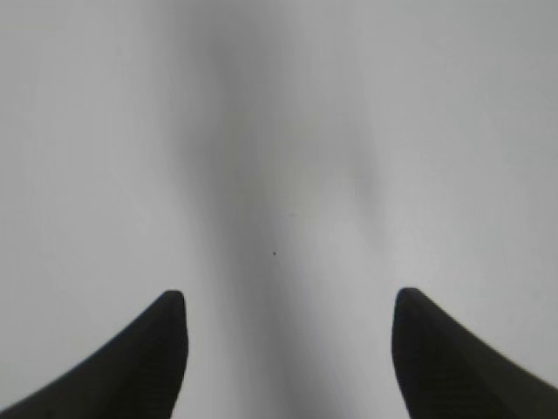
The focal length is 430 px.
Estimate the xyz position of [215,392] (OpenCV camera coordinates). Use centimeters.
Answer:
(-4.7, 14.6, 32.1)

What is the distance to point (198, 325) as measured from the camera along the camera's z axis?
317 mm

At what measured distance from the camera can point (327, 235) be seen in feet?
0.975

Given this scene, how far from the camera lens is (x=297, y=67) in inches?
11.32

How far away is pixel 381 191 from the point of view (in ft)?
0.949

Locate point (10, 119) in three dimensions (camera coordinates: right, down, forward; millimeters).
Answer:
(-198, -56, 319)

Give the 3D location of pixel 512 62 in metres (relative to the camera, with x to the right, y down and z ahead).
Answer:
(0.145, -0.083, 0.270)

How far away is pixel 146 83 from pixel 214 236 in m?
0.119

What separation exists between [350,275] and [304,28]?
169 millimetres

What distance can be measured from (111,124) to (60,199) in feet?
0.227

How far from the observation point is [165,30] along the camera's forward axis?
297 millimetres

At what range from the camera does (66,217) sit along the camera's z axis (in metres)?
0.322

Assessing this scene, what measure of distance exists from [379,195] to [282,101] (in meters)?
0.091

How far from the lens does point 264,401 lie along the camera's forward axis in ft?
1.038

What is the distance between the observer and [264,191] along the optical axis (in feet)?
0.984

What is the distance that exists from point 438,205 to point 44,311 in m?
0.301

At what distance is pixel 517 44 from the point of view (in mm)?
268
